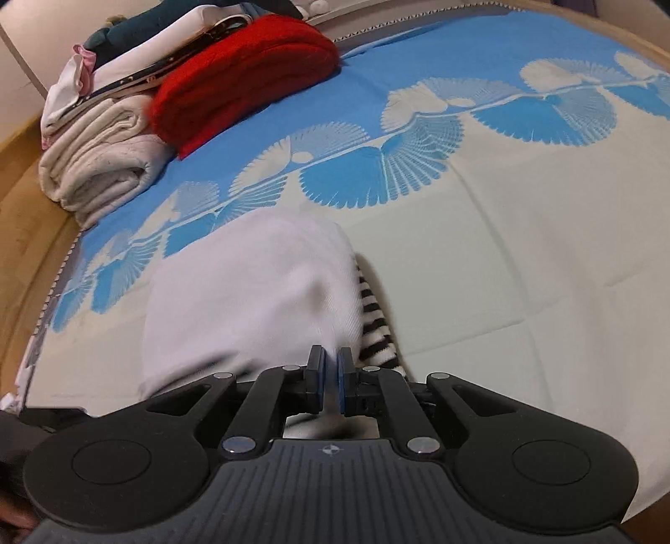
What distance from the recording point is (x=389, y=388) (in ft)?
0.281

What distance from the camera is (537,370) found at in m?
0.186

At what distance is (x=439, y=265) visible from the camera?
275 millimetres

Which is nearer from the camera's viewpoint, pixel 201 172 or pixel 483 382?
pixel 483 382

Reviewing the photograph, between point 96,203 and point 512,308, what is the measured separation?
4.147ft

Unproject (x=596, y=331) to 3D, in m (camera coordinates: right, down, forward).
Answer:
(0.204, 0.039, 0.175)

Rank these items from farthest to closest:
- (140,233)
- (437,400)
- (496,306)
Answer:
(140,233) > (496,306) > (437,400)

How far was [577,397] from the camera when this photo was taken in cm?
15.9

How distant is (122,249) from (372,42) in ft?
3.123

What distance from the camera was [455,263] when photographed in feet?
0.879

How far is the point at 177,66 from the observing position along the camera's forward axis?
2.336 ft

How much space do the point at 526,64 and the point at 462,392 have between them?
0.684 metres

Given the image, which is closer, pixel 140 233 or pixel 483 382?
pixel 483 382

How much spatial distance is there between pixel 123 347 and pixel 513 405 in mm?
532

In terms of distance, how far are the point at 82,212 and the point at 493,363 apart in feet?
4.430

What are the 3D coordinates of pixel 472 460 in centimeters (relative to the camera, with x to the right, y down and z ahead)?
(2.7, 3.5, 4.9)

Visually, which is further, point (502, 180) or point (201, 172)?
point (201, 172)

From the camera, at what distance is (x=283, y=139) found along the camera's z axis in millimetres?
599

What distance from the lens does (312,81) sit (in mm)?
746

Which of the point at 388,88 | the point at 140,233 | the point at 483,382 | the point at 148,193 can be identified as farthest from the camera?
the point at 148,193

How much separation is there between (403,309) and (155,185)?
34.91 inches

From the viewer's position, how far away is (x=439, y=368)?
0.729ft

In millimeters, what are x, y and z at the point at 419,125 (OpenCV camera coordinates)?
(135, -237, 424)
